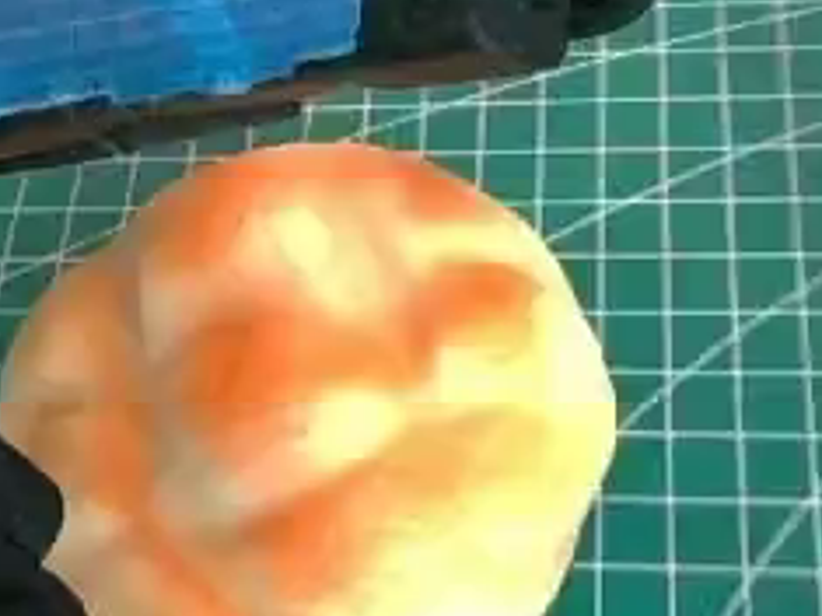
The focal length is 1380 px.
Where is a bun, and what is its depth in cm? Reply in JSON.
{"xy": [313, 435], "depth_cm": 14.8}
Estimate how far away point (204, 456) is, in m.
0.150
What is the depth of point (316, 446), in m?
0.148
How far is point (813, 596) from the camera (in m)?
0.183
